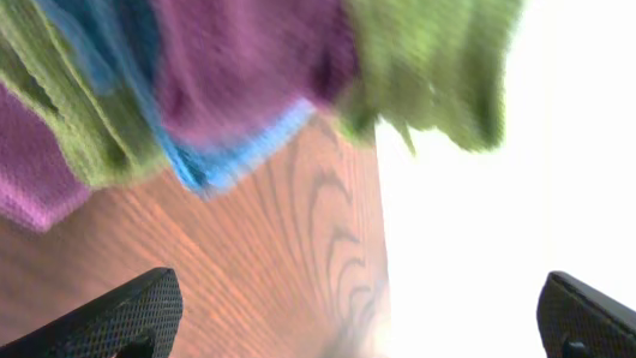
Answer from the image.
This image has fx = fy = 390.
Query: Starting from the current fingertip position, how should the arm move in the gripper frame to reach the cloth at x=23, y=184?
Result: 0.102 m to the left, 0.010 m up and 0.032 m forward in the gripper frame.
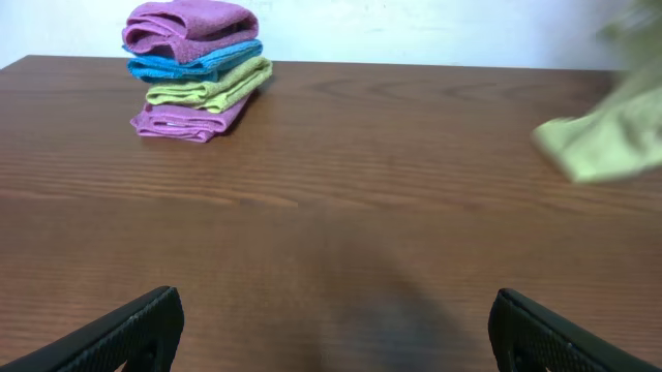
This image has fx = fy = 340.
Query: Starting from the current fingertip position, how should the arm move in the gripper frame to reach the cloth at x=180, y=29?
Result: 0.166 m to the left, 0.066 m up and 0.329 m forward in the gripper frame.
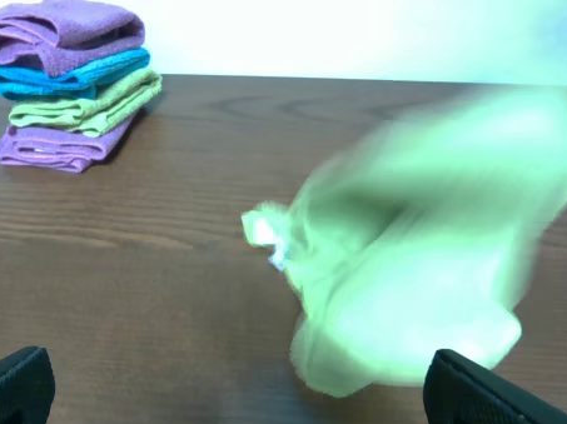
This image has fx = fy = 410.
Query: Starting from the current fingertip position, how should the arm move in the gripper frame to reach the cloth at x=53, y=35?
Result: 0.164 m to the left, 0.066 m up and 0.330 m forward in the gripper frame.
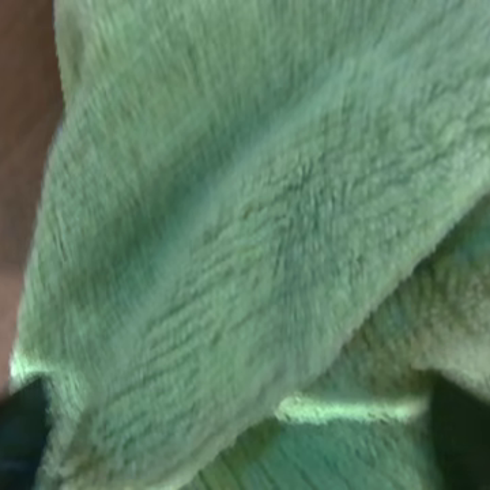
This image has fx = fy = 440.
Query: Starting from the current fingertip position, how should the arm move in the gripper frame to reach the cloth at x=355, y=204?
Result: 0.026 m to the right, 0.040 m up and 0.016 m forward in the gripper frame.
